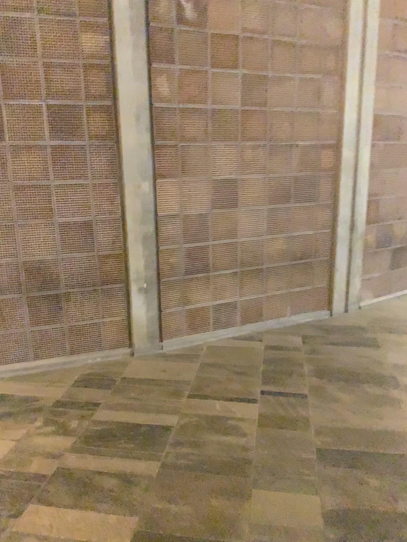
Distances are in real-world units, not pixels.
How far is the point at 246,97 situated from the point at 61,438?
2666mm

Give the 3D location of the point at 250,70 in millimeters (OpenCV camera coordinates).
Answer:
(358, -1474, 3396)

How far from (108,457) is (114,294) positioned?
1314 millimetres

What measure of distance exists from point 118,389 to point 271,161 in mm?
2112

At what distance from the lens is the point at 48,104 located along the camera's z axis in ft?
9.56

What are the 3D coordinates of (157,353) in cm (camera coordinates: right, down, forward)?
(-35, 69, 348)

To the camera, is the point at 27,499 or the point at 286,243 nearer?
the point at 27,499

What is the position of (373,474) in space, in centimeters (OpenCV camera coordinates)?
(80, 98, 211)

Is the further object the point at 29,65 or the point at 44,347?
the point at 44,347

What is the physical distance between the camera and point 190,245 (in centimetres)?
350

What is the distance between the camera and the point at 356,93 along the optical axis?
3.85m

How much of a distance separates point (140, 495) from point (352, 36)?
3.70 metres

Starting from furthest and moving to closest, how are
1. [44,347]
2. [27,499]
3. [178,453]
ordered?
[44,347], [178,453], [27,499]

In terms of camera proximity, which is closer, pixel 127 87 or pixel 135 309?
pixel 127 87

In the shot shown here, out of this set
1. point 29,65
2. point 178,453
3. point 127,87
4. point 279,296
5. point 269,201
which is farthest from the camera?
point 279,296

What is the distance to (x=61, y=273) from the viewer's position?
125 inches

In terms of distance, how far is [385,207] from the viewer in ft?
14.1

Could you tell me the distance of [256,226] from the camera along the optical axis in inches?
146

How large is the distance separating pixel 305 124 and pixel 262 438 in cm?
251

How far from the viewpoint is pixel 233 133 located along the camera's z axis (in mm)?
3453

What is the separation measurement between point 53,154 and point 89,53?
698 millimetres

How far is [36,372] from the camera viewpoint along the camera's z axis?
3.18 metres

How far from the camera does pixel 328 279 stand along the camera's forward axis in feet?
13.6
